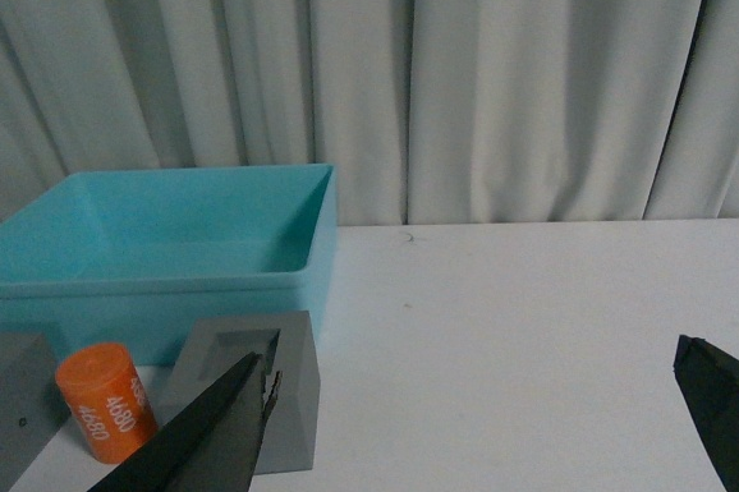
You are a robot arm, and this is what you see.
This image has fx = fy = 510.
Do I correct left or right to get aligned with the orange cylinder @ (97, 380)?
Left
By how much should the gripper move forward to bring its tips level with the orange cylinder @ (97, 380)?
0.175 m
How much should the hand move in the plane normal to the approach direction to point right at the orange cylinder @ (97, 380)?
Left by 0.223 m and down by 0.185 m
